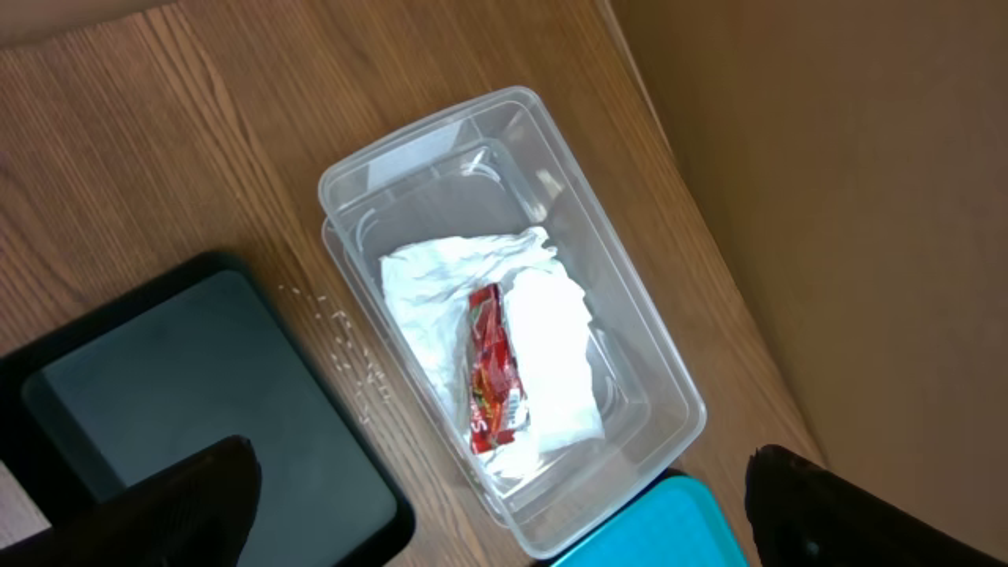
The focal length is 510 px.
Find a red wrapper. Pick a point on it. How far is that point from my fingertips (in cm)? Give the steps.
Where the fingertips would meet: pixel (501, 466), depth ~ 9.5 cm
Red wrapper: pixel (498, 403), depth ~ 41.0 cm
Forward = object depth - fingertip depth = 41.0 - 9.5 = 31.5 cm
Right of the fingertips ~ -0.5 cm
Down from the fingertips ~ 6.1 cm
Total distance = sqrt(forward**2 + right**2 + down**2) = sqrt(31.5**2 + (-0.5)**2 + 6.1**2) = 32.1 cm
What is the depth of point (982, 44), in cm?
31.0
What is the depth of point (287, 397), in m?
0.409
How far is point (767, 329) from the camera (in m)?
0.571
